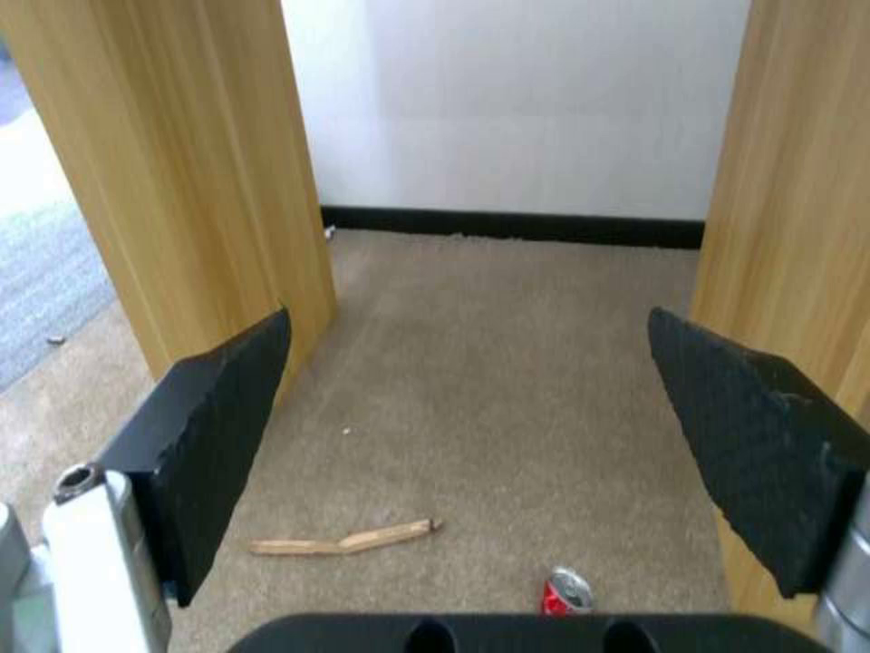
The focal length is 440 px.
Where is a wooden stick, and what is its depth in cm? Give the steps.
Position in the image: (345, 542)
Endpoints: (255, 553), (436, 529)
Size in the image = sqrt((436 - 255)**2 + (553 - 529)**2) = 183 px
Real size ~ 23.8 cm
Distance = focal length * real size / size in the image = 440 * 23.8 / 183 = 57.2 cm
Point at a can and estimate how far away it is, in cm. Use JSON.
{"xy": [569, 591], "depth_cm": 46.9}
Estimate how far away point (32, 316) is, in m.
1.054
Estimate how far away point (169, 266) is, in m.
0.539
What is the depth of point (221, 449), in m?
0.087
